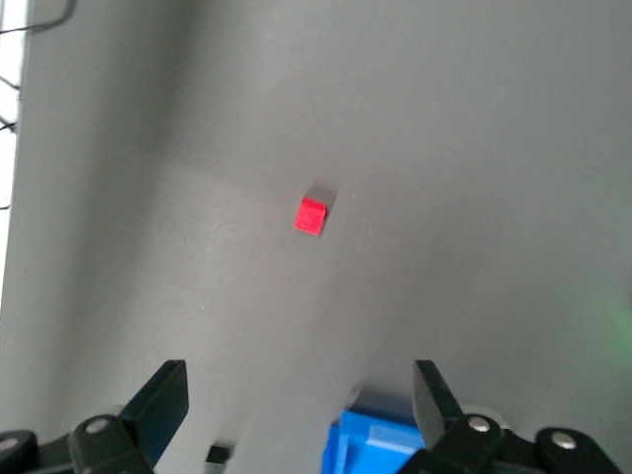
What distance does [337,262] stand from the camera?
1.911 feet

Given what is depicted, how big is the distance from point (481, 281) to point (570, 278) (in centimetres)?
13.5

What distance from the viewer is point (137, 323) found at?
627 mm

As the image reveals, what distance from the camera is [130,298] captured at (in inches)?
24.02

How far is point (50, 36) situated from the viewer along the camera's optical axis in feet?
1.567

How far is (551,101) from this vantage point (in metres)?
0.494

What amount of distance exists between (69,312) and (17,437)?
0.619 m

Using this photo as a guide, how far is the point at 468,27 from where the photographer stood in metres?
0.467

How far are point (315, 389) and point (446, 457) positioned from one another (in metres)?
0.624

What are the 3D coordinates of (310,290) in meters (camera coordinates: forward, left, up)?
(0.600, 0.009, -0.084)

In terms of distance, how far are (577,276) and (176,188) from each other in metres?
0.612

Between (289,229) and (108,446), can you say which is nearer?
(108,446)

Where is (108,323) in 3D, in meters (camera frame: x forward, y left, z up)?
(0.628, 0.339, -0.142)

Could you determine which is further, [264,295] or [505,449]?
[264,295]

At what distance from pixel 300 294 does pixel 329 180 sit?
0.187m

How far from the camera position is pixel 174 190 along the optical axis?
54.6 centimetres

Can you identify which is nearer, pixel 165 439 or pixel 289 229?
pixel 165 439

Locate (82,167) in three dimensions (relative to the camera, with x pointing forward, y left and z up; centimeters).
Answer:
(53.6, 32.5, 9.7)

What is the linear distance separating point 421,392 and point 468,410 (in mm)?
640

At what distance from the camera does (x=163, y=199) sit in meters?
0.551

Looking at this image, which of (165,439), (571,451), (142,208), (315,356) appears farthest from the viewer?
(315,356)

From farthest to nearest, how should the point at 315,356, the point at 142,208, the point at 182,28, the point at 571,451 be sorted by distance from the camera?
the point at 315,356 → the point at 142,208 → the point at 182,28 → the point at 571,451

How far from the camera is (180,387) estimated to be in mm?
147
